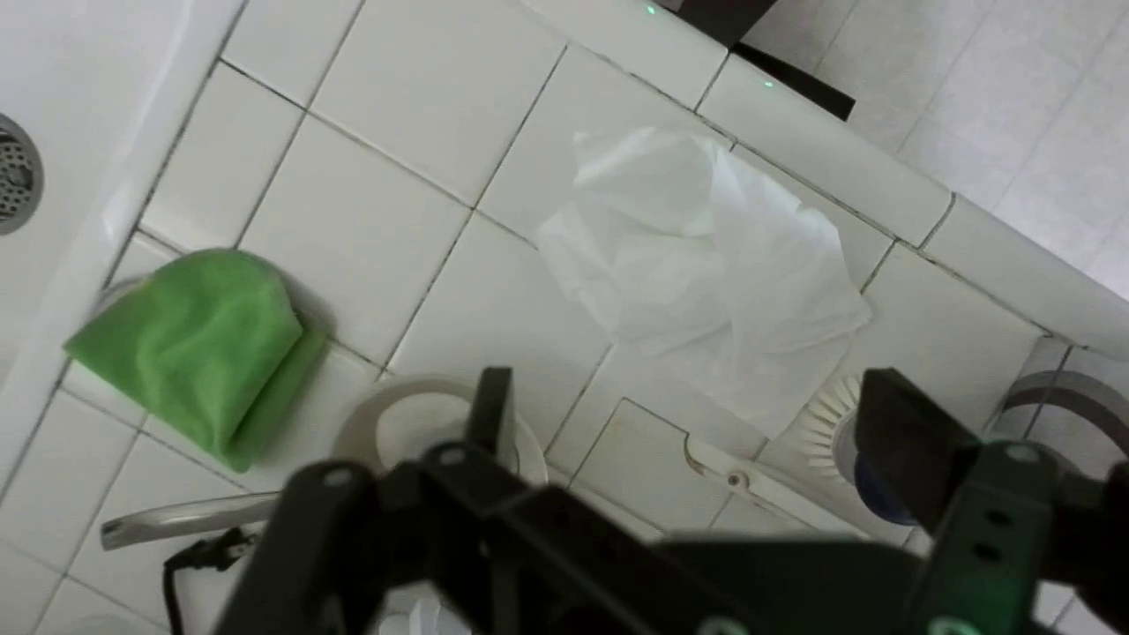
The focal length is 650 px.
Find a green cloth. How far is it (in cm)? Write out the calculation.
Pixel: (204, 344)
Edges: (136, 286), (298, 400)
Span in pixels = sqrt((298 - 136)**2 + (400 - 286)**2) = 198 px
Physical span ~ 11.5 cm
Depth = focal length * physical span / span in pixels = 650 * 11.5 / 198 = 37.8 cm
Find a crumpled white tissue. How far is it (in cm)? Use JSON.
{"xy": [705, 265], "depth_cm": 33.7}
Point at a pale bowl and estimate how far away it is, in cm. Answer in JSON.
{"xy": [534, 450], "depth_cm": 39.8}
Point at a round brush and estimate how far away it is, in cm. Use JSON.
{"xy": [833, 433], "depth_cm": 38.6}
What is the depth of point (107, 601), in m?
0.420
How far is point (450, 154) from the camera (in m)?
0.378
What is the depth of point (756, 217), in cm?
31.6
